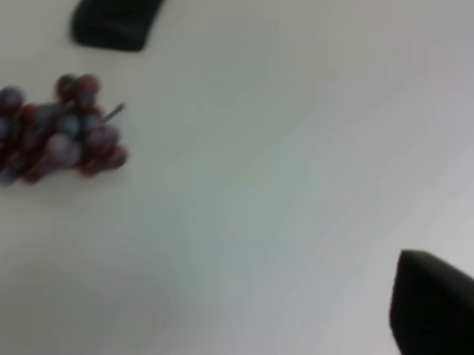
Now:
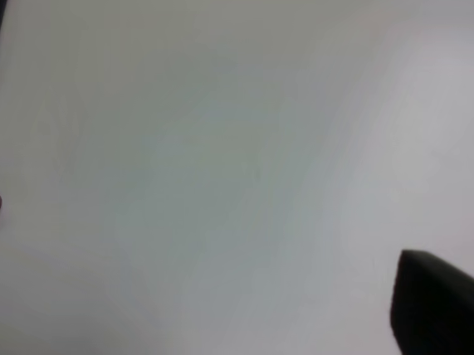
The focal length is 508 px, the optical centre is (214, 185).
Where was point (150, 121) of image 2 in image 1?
[285, 115]
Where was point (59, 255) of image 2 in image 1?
[166, 223]
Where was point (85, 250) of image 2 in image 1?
[191, 226]
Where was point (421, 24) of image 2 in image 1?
out of view
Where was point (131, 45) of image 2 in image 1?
[285, 33]
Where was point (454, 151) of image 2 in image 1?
out of view
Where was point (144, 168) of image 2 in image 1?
[267, 161]
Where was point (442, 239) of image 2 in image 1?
out of view
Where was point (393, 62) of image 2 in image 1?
out of view
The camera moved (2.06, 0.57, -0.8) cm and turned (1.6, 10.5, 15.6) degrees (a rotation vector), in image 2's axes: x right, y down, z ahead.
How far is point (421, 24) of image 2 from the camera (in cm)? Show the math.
Match in image 1: out of view, so can't triangulate
Estimated depth ≈ 53.3 cm
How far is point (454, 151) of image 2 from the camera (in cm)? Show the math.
Match in image 1: out of view, so can't triangulate
Estimated depth ≈ 44.6 cm
